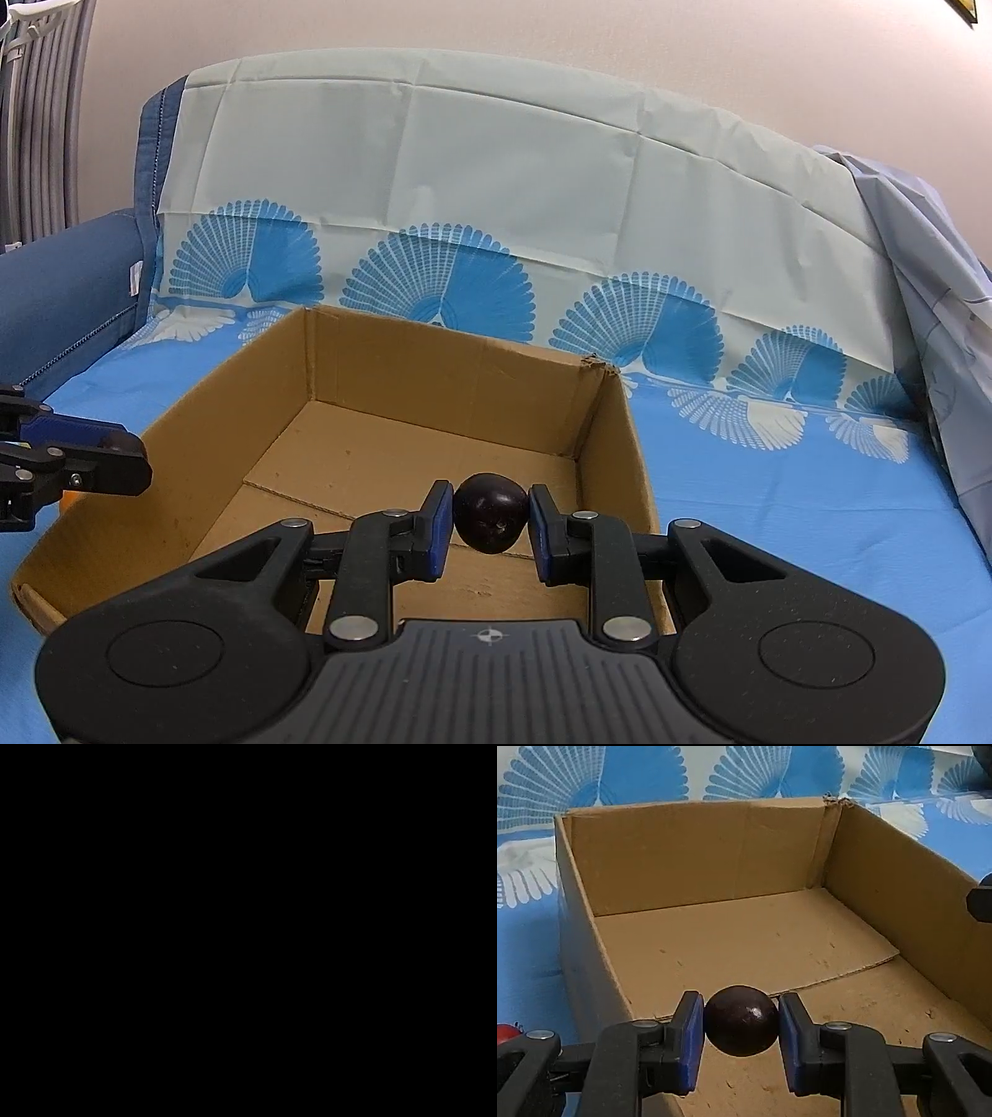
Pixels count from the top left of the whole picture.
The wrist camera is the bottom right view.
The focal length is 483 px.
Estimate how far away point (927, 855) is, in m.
0.395
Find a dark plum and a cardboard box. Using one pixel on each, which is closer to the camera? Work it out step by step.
Dark plum: pixel (742, 1020), depth ~ 13.5 cm
Cardboard box: pixel (893, 870), depth ~ 43.3 cm
Comparison: 13.5 < 43.3
Closer to the camera: dark plum
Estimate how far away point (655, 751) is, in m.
0.626
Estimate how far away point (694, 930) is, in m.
0.417
